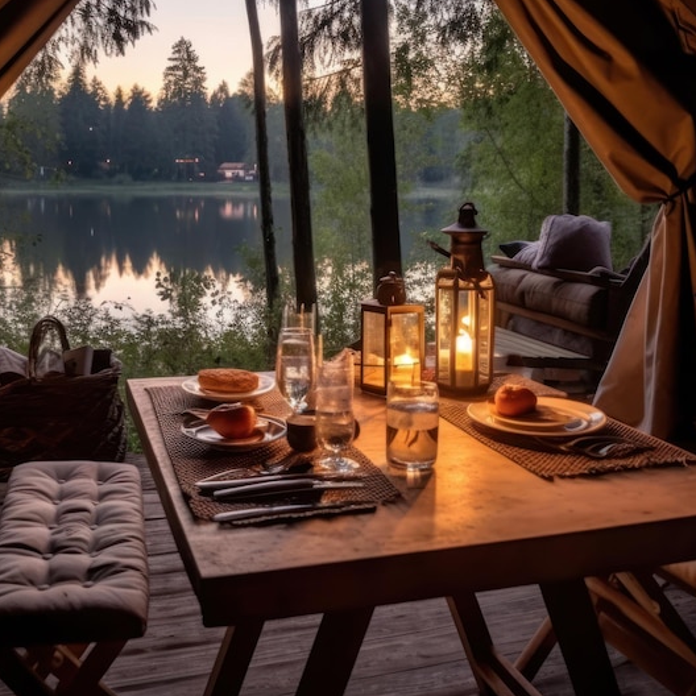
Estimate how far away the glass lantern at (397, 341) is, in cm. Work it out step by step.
Edges: (386, 274), (385, 395)
Real size across the line of sight ≈ 26.0 cm
Apparent size = √((386 − 385)² + (395 − 274)²) = 121 px
Focal length ≈ 890 px
Depth = focal length × real size / apparent size = 890 × 26.0 / 121 = 191.2 cm
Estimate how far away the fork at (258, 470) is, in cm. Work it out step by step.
Edges: (201, 479), (312, 466)
Real size across the line of sight ≈ 18.8 cm
Apparent size = √((312 − 201)² + (479 − 466)²) = 112 px
Depth = focal length × real size / apparent size = 890 × 18.8 / 112 = 149.4 cm
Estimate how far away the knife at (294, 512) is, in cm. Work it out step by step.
Edges: (212, 518), (374, 504)
Real size across the line of sight ≈ 24.3 cm
Apparent size = √((374 − 212)² + (518 − 504)²) = 163 px
Depth = focal length × real size / apparent size = 890 × 24.3 / 163 = 132.7 cm
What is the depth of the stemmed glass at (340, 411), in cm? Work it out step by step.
Edges: (335, 356), (341, 474)
Real size across the line of sight ≈ 20.0 cm
Apparent size = √((341 − 335)² + (474 − 356)²) = 118 px
Depth = focal length × real size / apparent size = 890 × 20.0 / 118 = 150.8 cm
